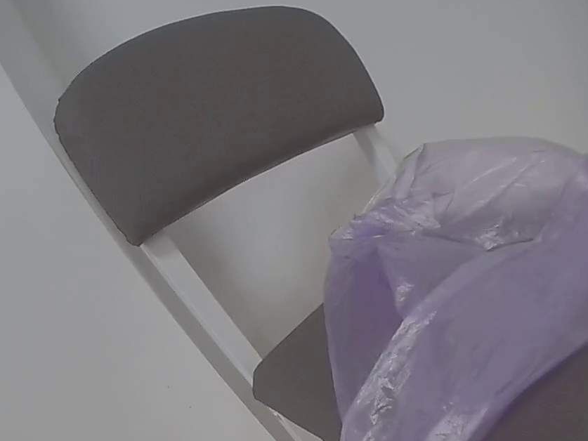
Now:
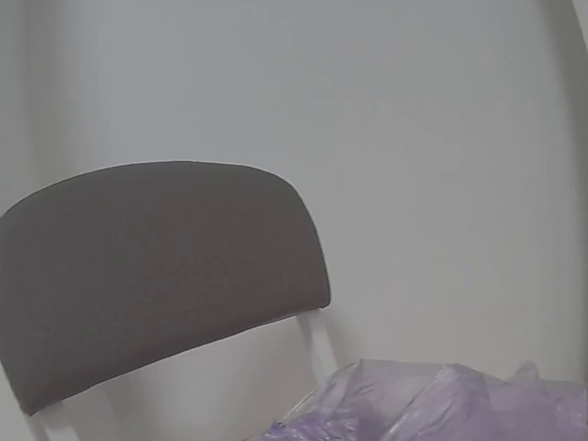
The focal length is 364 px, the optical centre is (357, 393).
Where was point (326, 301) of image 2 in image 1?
[379, 115]
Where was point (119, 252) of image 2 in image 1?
[190, 91]
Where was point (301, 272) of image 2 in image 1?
[353, 91]
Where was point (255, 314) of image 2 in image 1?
[322, 129]
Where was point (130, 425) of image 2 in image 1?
[215, 289]
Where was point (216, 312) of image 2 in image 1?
[288, 129]
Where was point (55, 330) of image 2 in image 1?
[150, 163]
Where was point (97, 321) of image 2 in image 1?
[186, 149]
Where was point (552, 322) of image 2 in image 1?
out of view
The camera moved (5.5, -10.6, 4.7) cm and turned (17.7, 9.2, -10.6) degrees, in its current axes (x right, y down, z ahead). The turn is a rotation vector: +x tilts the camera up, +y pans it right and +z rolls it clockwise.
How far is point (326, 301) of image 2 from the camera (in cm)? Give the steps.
Match in image 1: (379, 115)
Lens distortion: too large to triangulate
Estimated depth ≈ 48.2 cm
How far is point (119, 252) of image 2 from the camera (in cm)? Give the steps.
Match in image 1: (190, 91)
Lens distortion: too large to triangulate
Estimated depth ≈ 29.0 cm
